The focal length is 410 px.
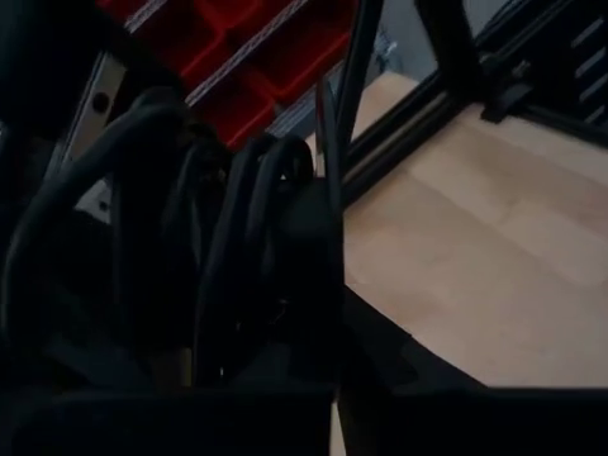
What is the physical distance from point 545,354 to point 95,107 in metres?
0.324

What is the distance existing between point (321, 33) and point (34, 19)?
74.69 inches

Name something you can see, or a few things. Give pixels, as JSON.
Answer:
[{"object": "cord", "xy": [223, 234]}]

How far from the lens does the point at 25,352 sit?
9.9 cm

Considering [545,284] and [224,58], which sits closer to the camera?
[545,284]

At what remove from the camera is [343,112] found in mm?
439

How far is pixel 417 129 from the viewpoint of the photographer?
50.2 cm

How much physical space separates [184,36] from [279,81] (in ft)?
1.420

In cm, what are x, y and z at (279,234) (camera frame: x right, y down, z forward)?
(-0.5, 0.2, 8.9)

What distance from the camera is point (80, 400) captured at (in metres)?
0.035

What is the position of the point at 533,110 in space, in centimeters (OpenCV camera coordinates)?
(24.4, -12.4, 43.7)

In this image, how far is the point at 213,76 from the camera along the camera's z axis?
169.7 cm

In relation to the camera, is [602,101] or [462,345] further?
[602,101]

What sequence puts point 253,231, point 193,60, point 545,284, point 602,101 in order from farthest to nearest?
point 193,60 → point 602,101 → point 545,284 → point 253,231

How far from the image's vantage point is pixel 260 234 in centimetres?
8.8

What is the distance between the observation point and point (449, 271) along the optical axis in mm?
382

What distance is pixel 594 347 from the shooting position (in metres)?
0.286

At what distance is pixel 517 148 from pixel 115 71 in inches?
16.00
